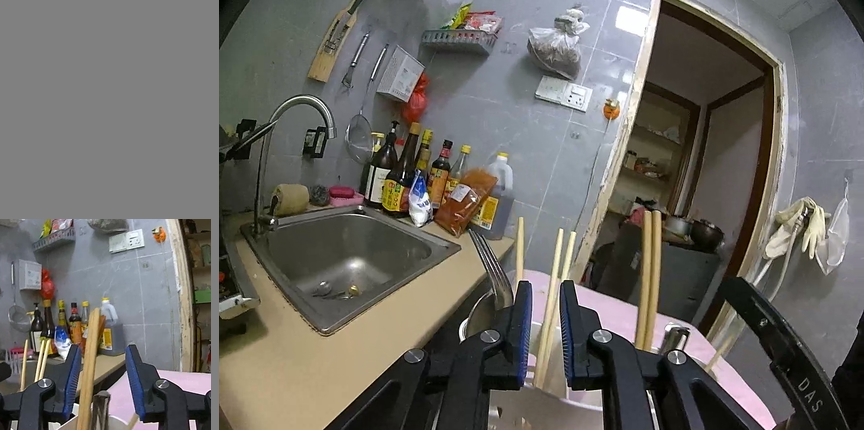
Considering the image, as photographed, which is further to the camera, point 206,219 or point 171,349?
point 206,219

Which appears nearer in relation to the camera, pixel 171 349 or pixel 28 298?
pixel 171 349

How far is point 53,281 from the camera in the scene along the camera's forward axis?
3.326ft

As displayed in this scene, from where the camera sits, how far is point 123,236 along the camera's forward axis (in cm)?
74.7

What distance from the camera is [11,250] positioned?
2.616ft

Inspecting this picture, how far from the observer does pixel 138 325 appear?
78.5cm

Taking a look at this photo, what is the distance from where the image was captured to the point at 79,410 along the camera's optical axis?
164 mm

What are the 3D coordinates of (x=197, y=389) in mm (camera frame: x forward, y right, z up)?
(361, 213, -157)

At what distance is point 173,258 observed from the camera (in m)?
0.67

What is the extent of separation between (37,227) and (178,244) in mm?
834

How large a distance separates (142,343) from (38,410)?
74.9 cm

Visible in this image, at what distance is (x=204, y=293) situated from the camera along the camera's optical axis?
1.59 m

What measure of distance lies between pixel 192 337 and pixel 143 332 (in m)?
0.22

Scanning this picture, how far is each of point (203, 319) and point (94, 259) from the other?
1.47m

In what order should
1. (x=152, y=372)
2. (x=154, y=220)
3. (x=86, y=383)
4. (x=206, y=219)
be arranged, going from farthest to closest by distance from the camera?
(x=206, y=219) > (x=154, y=220) > (x=86, y=383) > (x=152, y=372)

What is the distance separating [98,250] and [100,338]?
0.43 meters

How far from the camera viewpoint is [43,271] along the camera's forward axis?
3.031 feet

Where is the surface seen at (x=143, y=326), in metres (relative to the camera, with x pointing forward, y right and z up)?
(0.773, 0.168, -0.012)

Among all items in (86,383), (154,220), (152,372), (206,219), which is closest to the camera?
(152,372)

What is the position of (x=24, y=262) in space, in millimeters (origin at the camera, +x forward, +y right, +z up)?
(833, -428, 320)

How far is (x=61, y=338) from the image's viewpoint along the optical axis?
79.1 centimetres

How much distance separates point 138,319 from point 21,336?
23.60 inches

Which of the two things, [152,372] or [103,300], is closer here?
[152,372]
